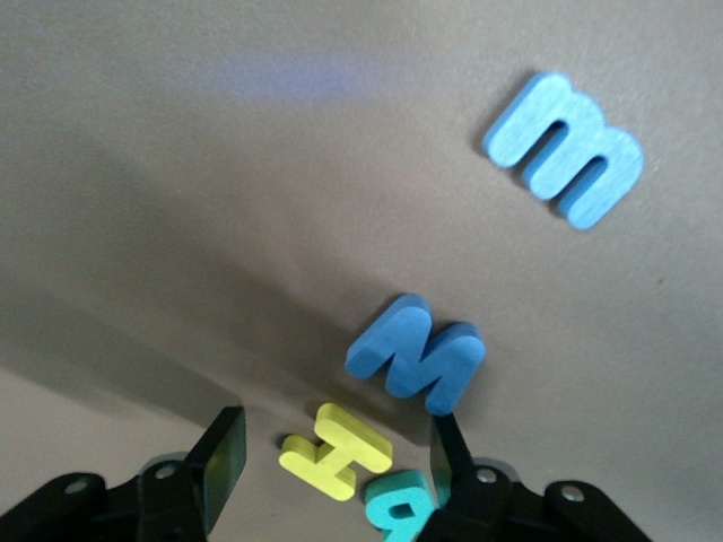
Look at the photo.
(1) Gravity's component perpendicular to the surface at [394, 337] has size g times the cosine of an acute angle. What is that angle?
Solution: roughly 2 deg
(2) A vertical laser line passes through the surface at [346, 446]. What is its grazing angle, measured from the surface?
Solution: roughly 90 deg
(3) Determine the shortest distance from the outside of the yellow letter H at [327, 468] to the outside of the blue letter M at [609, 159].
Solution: roughly 9.1 centimeters
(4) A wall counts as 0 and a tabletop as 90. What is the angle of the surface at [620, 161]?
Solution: roughly 90 deg
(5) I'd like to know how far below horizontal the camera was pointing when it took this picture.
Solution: roughly 66 deg
